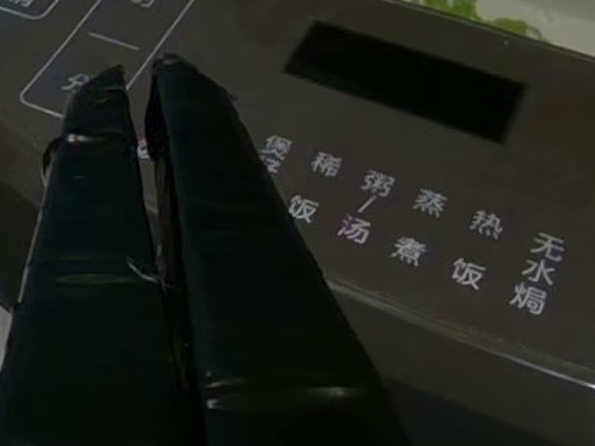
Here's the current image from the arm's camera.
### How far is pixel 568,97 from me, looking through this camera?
0.180 metres.

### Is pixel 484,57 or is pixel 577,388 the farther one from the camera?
Pixel 484,57.

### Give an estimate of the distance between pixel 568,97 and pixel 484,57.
0.017 metres.

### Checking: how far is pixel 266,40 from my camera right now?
0.186 metres.

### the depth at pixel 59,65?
0.179 metres.

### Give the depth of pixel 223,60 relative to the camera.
0.182 metres.

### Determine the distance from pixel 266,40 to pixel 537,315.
0.073 metres.

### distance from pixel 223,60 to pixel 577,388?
0.085 metres.

